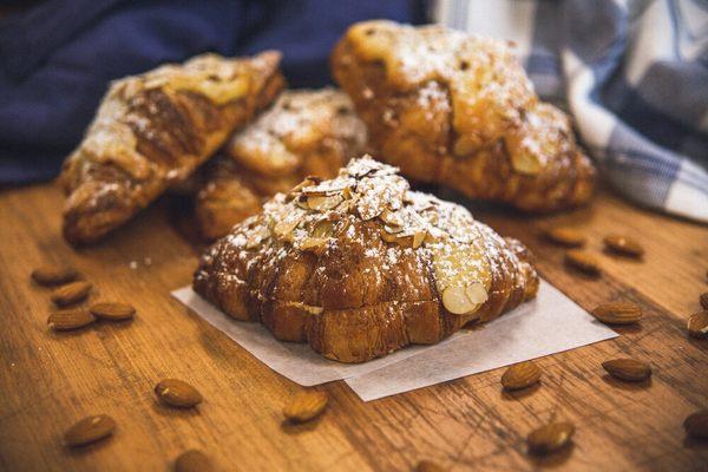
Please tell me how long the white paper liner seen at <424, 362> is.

approximately 0.186m

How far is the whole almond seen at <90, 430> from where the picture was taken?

approximately 0.417m

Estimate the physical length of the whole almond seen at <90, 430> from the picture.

approximately 0.020m

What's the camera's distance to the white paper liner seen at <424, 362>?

approximately 0.458m

